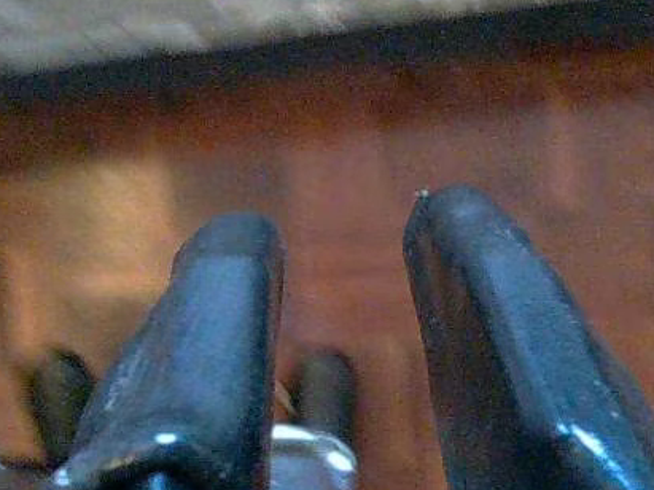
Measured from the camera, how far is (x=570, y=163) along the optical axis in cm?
66.7

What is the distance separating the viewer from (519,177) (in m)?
0.67

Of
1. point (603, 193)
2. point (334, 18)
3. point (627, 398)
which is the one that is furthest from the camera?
point (603, 193)

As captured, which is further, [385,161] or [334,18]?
[385,161]

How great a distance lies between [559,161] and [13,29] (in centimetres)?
51.3

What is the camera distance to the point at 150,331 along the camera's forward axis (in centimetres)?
6.6

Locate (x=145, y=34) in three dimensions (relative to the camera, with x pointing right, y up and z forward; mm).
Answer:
(-135, 156, 479)

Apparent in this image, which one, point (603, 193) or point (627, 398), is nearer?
point (627, 398)

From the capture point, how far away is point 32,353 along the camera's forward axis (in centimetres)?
70.0

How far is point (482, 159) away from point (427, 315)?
0.61 meters

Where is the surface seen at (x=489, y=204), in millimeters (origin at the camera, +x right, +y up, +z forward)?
(22, 5, 86)

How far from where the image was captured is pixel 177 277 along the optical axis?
7.3cm

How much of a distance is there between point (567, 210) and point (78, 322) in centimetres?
54.0

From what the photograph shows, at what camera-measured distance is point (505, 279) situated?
0.07 metres

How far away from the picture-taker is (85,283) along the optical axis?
27.50 inches

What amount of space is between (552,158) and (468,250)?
0.64 metres

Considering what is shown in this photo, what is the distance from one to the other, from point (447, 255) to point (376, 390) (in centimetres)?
61.8

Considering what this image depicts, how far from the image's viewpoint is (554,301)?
6.5 centimetres

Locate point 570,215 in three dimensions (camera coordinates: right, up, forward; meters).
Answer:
(0.255, 0.030, 0.666)

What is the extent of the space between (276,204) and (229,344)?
63.3 centimetres

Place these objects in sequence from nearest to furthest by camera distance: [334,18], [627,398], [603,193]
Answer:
1. [627,398]
2. [334,18]
3. [603,193]

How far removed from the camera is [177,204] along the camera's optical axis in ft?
2.29

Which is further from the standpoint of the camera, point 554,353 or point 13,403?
point 13,403
